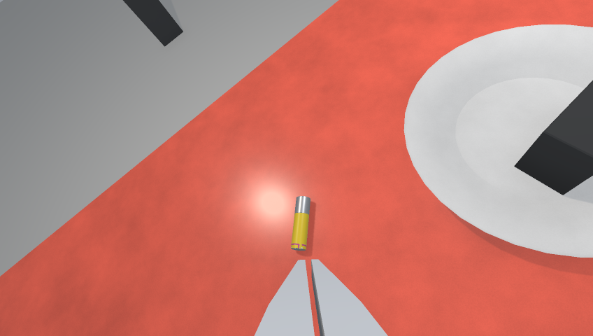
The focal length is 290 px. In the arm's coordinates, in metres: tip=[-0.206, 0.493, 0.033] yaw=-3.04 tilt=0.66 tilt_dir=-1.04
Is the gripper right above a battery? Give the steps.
Battery: pixel (300, 223)
Where the gripper would land if lowered straight down: (341, 281)
Gap right in the image ≈ -0.030 m
Gap up in the image ≈ 0.051 m
Image right, in the arm's axes = (cos(yaw), sin(yaw)) = (cos(-3.04), sin(-3.04)) = (-0.995, -0.101)
Image up, in the arm's axes = (-sin(yaw), cos(yaw)) = (0.101, -0.995)
Move = gap right × image right + gap up × image up = -0.030 × (-0.995, -0.101) + 0.051 × (0.101, -0.995) = (0.035, -0.048) m
Goal = tip + move = (-0.206, 0.493) + (0.035, -0.048) = (-0.171, 0.445) m
Distance to move = √(0.035² + (-0.048)²) = 0.059 m
Lined up (within 0.02 m)? 0.059 ≥ 0.02, so no
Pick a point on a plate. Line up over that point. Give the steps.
Plate: pixel (495, 127)
Where the gripper would land if lowered straight down: (341, 281)
Gap right in the image ≈ 0.155 m
Gap up in the image ≈ 0.121 m
Image right, in the arm's axes = (cos(yaw), sin(yaw)) = (cos(-3.04), sin(-3.04)) = (-0.995, -0.101)
Image up, in the arm's axes = (-sin(yaw), cos(yaw)) = (0.101, -0.995)
Move = gap right × image right + gap up × image up = 0.155 × (-0.995, -0.101) + 0.121 × (0.101, -0.995) = (-0.142, -0.136) m
Goal = tip + move = (-0.206, 0.493) + (-0.142, -0.136) = (-0.348, 0.357) m
Distance to move = √((-0.142)² + (-0.136)²) = 0.197 m
Lined up to begin with (within 0.02 m)? 0.197 ≥ 0.02, so no
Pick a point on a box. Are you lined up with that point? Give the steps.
Box: pixel (564, 147)
Where the gripper would land if lowered straight down: (341, 281)
Gap right in the image ≈ 0.166 m
Gap up in the image ≈ 0.070 m
Image right, in the arm's axes = (cos(yaw), sin(yaw)) = (cos(-3.04), sin(-3.04)) = (-0.995, -0.101)
Image up, in the arm's axes = (-sin(yaw), cos(yaw)) = (0.101, -0.995)
Move = gap right × image right + gap up × image up = 0.166 × (-0.995, -0.101) + 0.070 × (0.101, -0.995) = (-0.158, -0.086) m
Goal = tip + move = (-0.206, 0.493) + (-0.158, -0.086) = (-0.364, 0.407) m
Distance to move = √((-0.158)² + (-0.086)²) = 0.180 m
Lined up (within 0.02 m)? 0.180 ≥ 0.02, so no
